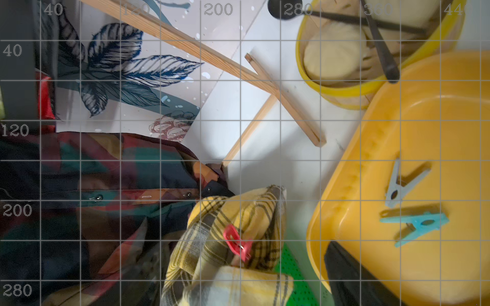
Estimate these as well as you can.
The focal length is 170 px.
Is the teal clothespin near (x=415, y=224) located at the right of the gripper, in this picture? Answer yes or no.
yes

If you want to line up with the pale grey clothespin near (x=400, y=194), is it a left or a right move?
right

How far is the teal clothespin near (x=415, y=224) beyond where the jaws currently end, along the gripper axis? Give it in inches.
roughly 2.8 inches

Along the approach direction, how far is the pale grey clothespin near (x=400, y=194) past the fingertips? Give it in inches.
roughly 3.7 inches

